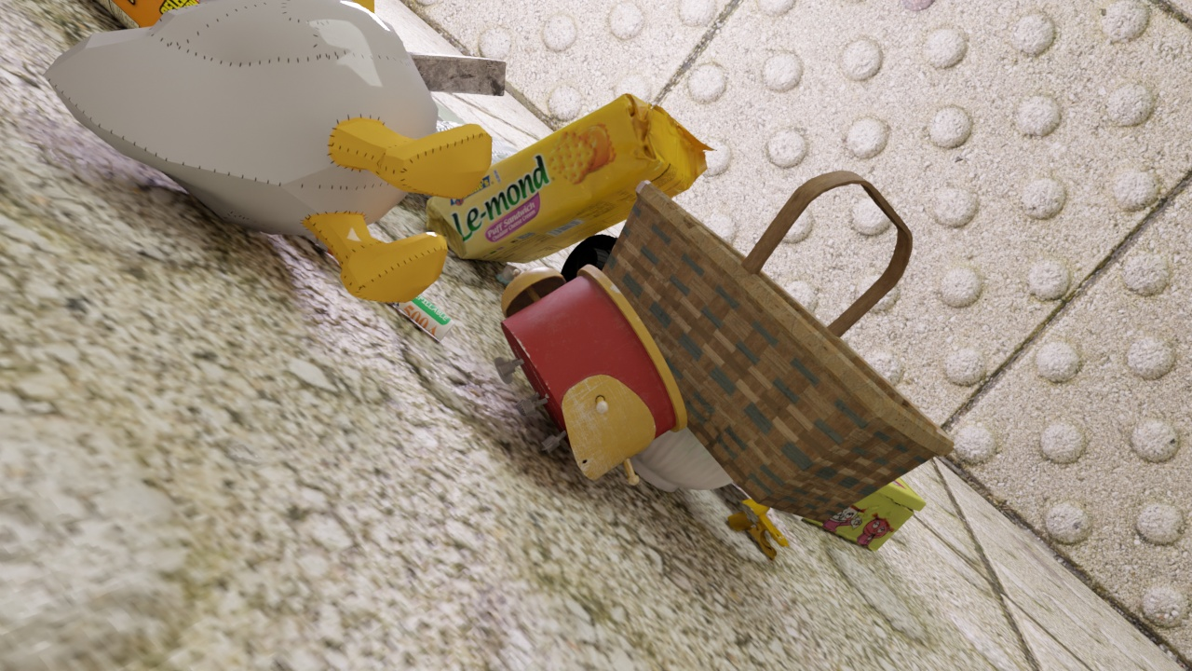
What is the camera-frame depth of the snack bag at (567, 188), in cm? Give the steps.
Edge pixels: (451, 251), (683, 127)
True span parallel to the image plane ≈ 24.1 cm
Span in pixels = √((683 − 451)² + (251 − 127)²) = 263 px
Focal length ≈ 850 px
Distance from the camera = focal length × true span / span in pixels = 850 × 24.1 / 263 = 77.9 cm
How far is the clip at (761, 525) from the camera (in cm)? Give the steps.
Edge pixels: (742, 510), (789, 546)
True span parallel to the image plane ≈ 4.6 cm
Span in pixels = √((789 − 742)² + (546 − 510)²) = 59 px
Distance from the camera = focal length × true span / span in pixels = 850 × 4.6 / 59 = 66.3 cm
